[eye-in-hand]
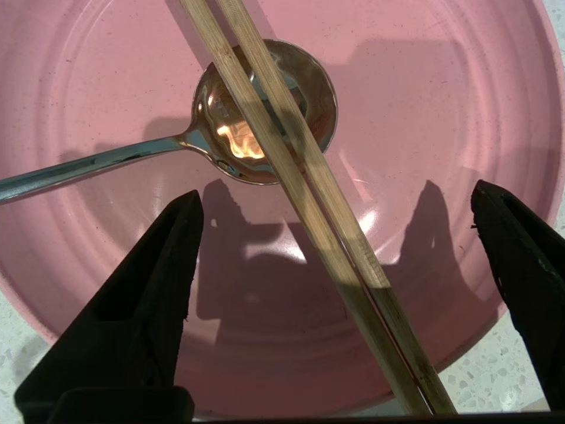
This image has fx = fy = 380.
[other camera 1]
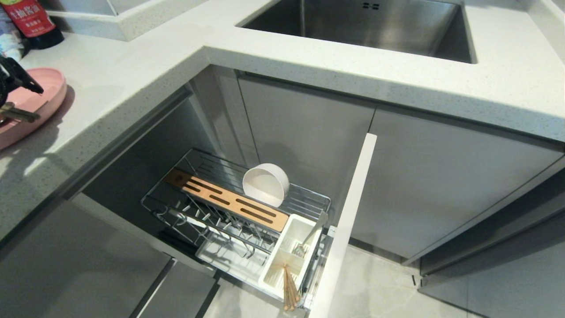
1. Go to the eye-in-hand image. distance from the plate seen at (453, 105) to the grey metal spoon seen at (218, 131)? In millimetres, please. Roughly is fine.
Close to 89 mm.
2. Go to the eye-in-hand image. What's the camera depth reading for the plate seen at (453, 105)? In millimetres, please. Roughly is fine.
That's 143 mm.
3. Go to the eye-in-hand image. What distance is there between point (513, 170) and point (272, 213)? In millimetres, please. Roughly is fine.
Just about 89 mm.
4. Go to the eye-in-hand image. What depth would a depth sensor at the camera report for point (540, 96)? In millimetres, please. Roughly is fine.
Roughly 130 mm.
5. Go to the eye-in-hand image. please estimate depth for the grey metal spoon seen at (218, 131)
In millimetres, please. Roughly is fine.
Looks like 133 mm.
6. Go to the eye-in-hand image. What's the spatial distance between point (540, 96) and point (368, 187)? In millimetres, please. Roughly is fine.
Looks like 69 mm.
